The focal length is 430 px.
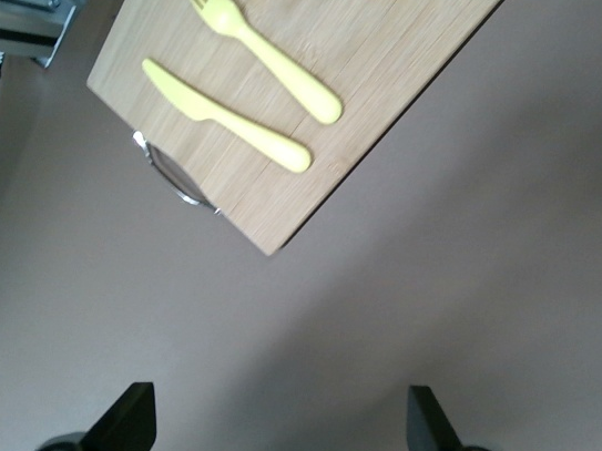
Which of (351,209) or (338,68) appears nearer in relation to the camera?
(338,68)

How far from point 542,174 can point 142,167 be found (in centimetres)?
35.0

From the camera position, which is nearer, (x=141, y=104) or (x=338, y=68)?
(x=338, y=68)

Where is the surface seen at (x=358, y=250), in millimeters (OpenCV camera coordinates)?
(50, 22, 373)

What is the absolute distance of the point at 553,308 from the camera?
33.3 centimetres

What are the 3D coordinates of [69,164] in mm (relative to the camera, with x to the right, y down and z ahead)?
(-238, -63, 448)

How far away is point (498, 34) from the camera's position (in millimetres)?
300

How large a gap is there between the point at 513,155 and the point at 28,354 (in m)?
0.598

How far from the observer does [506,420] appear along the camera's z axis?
36.8 cm

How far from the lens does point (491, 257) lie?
1.111 ft

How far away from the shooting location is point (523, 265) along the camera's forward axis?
33.2 centimetres

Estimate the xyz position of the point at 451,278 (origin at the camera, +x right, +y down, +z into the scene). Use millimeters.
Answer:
(126, 44, 353)

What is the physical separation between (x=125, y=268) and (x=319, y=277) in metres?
0.215

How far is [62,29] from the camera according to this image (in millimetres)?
410

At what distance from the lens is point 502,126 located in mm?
313

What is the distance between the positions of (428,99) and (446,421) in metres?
0.262

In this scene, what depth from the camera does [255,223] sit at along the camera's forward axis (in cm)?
38.8

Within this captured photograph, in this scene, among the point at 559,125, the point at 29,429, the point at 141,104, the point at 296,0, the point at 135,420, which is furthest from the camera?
the point at 29,429

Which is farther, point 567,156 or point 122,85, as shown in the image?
point 122,85

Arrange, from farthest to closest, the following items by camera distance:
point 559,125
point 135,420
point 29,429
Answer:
1. point 29,429
2. point 559,125
3. point 135,420

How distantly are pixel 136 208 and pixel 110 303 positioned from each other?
12.2cm

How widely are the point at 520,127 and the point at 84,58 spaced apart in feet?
1.270

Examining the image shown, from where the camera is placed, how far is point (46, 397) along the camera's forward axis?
0.560 metres
